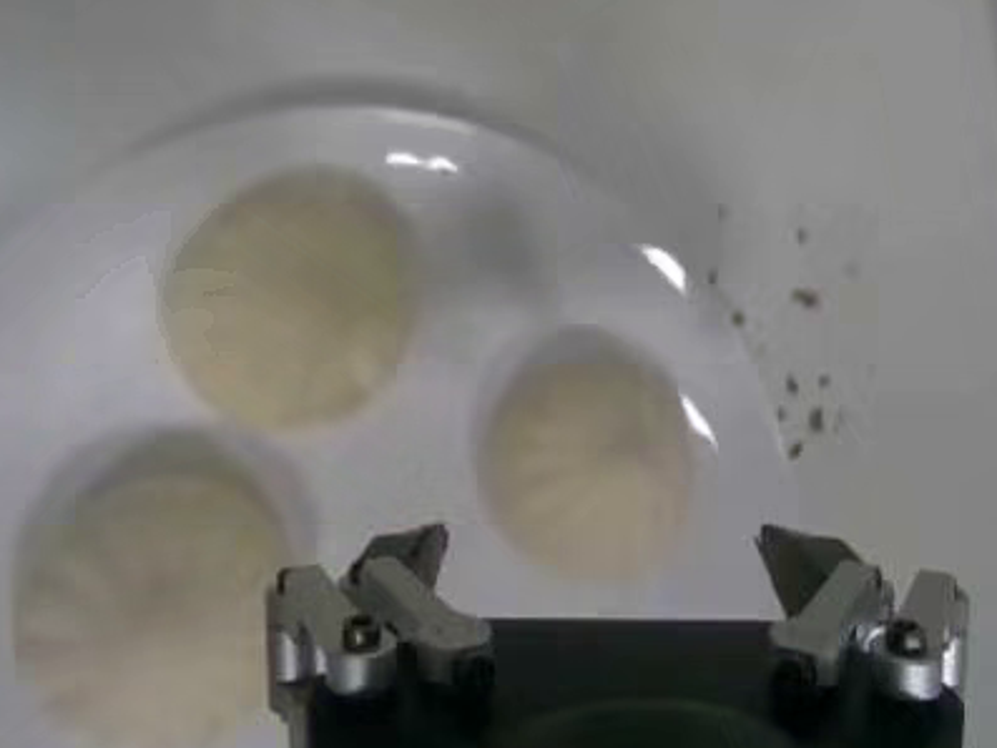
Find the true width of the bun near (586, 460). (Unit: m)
0.084 metres
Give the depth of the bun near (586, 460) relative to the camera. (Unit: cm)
31.6 centimetres
